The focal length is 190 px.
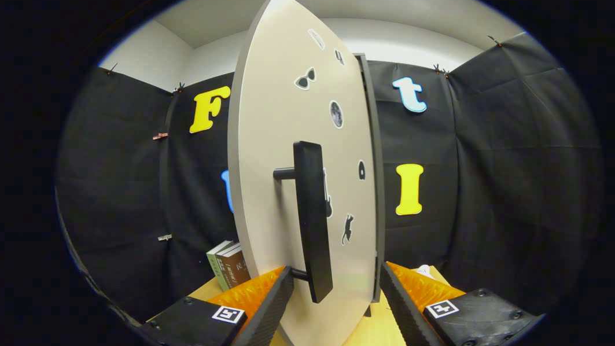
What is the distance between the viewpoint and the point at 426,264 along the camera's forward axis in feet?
2.853

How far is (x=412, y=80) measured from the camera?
0.889 meters

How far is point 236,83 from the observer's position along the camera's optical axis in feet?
0.435

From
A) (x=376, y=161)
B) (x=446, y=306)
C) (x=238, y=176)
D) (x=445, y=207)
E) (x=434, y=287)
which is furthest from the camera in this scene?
(x=445, y=207)

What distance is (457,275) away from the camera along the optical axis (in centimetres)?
72.5

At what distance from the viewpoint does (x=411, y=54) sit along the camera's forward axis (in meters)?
0.908

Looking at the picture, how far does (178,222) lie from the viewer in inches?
37.20

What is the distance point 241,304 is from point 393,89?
1.163 meters

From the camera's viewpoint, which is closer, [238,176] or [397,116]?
[238,176]

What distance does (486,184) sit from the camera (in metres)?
0.657

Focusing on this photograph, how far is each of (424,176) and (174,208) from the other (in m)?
1.487

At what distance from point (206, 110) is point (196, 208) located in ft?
2.102

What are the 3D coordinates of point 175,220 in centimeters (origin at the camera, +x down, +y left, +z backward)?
(30.6, 84.5, -94.7)

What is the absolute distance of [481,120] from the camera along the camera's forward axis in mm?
659

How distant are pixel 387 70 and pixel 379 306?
136.7 centimetres

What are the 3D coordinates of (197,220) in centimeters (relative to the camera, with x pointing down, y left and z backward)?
(29.3, 64.6, -93.3)

